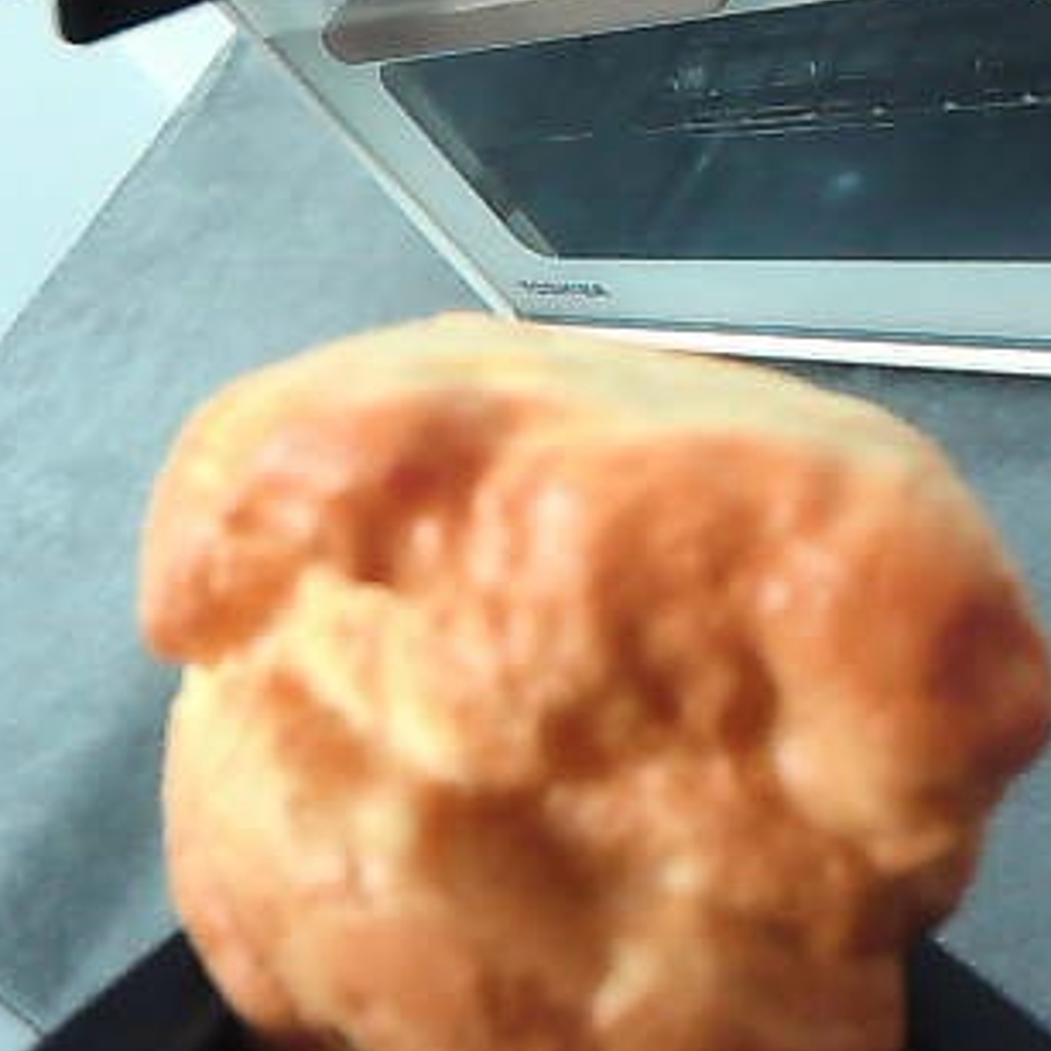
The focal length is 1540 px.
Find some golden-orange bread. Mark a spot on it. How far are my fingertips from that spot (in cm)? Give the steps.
Where the fingertips would meet: pixel (549, 893), depth ≈ 12.3 cm
Golden-orange bread: pixel (621, 682), depth ≈ 7.6 cm
Forward = object depth - fingertip depth = 7.6 - 12.3 = -4.7 cm
Right of the fingertips ≈ 0.3 cm
Down from the fingertips ≈ -2.2 cm
Distance = sqrt(forward^2 + right^2 + down^2) = sqrt((-4.7)^2 + 0.3^2 + (-2.2)^2) = 5.2 cm
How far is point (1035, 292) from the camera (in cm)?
39.5
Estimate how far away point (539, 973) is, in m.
0.07
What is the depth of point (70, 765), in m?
0.61
